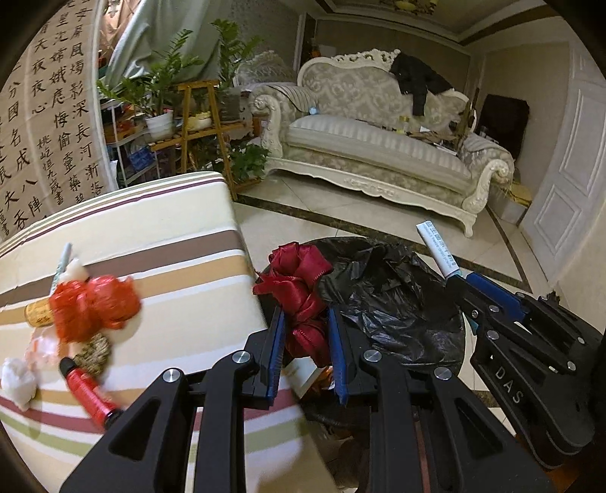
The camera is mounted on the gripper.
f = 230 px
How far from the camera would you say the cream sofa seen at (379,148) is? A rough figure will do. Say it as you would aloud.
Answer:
one thousand two hundred sixty-five millimetres
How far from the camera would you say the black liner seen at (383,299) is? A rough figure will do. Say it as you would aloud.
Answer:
three hundred thirty-eight millimetres
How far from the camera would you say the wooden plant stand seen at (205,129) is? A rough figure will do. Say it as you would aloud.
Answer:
one thousand seventeen millimetres
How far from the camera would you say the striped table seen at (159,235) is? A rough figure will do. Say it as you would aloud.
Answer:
two hundred fifteen millimetres
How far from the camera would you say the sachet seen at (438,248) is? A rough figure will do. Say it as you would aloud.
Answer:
one hundred fifty-six millimetres
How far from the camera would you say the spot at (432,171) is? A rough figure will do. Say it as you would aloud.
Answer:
one thousand two hundred twenty-six millimetres
